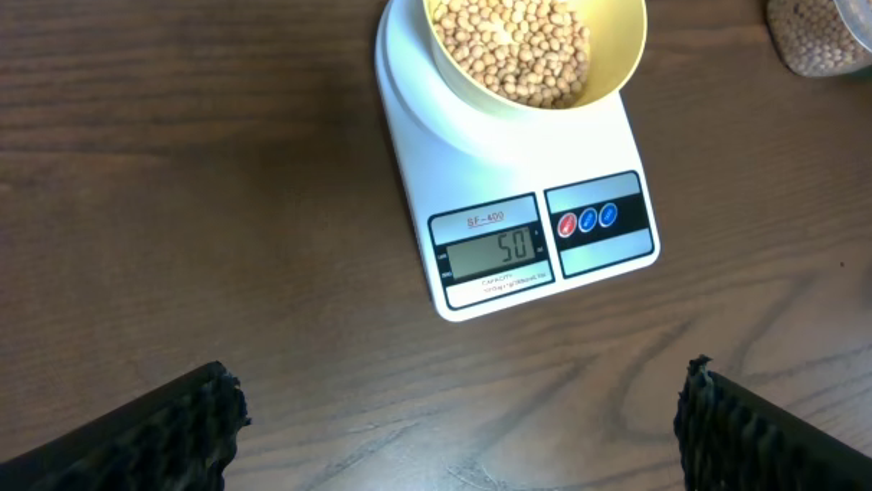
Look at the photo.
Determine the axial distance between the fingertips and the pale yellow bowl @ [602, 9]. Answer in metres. 0.226 m.
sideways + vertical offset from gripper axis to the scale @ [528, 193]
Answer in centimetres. Right by 3.8 cm, down by 2.9 cm.
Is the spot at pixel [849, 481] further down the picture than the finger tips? Yes.
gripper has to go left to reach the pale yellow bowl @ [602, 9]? No.
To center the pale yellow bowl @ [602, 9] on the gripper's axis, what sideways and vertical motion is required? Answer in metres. Right by 0.079 m, up by 0.070 m.
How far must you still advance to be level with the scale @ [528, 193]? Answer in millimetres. 189 mm.
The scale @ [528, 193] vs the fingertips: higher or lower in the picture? Higher.
